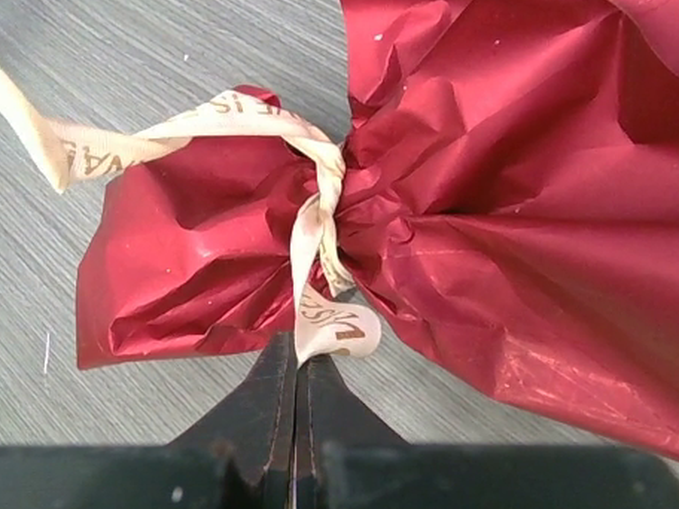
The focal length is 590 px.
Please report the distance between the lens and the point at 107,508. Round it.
I'd estimate 3 cm.
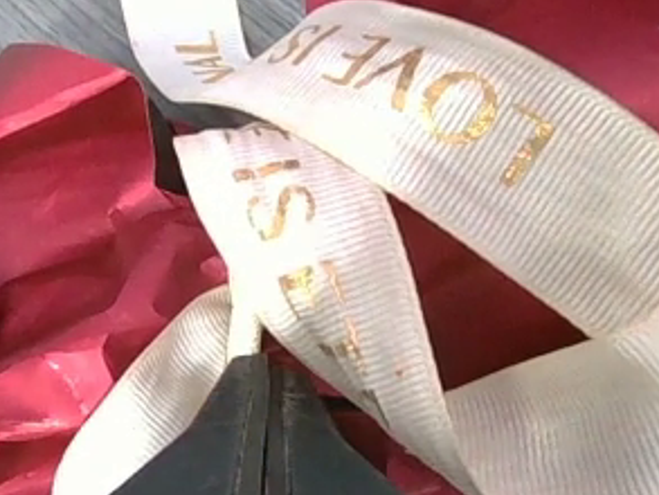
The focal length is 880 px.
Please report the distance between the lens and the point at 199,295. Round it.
I'd estimate 15 cm.
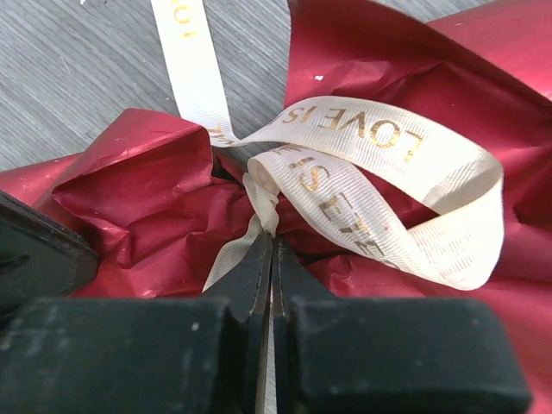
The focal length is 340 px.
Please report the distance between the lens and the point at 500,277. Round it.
I'd estimate 13 cm.
